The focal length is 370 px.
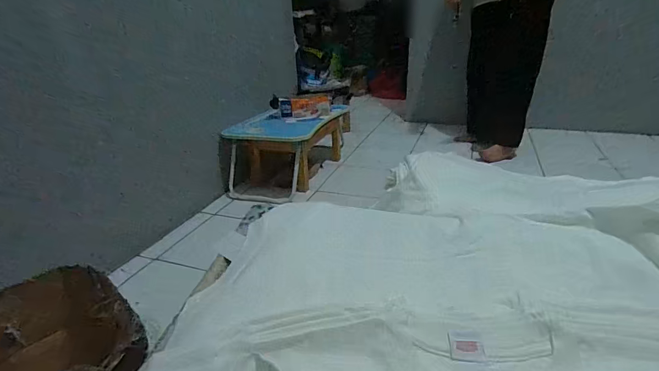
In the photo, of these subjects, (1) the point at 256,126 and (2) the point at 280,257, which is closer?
(2) the point at 280,257

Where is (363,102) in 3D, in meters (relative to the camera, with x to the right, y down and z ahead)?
(0.269, -0.647, 2.861)

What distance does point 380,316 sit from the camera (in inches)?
16.38

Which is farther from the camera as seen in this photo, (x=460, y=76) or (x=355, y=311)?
(x=460, y=76)

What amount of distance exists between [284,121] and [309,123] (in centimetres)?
11.6

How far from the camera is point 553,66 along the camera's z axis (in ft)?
5.360

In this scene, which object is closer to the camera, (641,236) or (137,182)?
(641,236)

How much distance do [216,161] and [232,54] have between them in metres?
0.455

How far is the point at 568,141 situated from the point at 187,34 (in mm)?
1819

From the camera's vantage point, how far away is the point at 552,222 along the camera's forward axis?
54.1 centimetres

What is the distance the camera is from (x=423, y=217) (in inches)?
22.58

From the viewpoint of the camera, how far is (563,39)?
1.558 meters

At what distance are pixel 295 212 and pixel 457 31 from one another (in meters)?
1.755

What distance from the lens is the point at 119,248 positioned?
3.780 ft

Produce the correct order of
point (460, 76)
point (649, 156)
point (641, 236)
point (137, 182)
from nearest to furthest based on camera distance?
point (641, 236) → point (137, 182) → point (649, 156) → point (460, 76)

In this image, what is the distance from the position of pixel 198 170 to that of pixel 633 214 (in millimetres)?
1363

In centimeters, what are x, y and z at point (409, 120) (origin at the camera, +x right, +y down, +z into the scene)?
(56.9, -45.9, 260.2)

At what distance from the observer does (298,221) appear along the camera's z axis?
568 mm

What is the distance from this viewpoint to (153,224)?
129.5cm

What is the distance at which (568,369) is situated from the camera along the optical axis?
0.354 meters

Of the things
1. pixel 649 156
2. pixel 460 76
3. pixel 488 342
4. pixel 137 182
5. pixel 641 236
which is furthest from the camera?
pixel 460 76

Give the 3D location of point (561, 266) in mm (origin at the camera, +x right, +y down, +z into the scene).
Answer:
(297, 103, 470)

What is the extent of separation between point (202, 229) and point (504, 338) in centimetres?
117.7
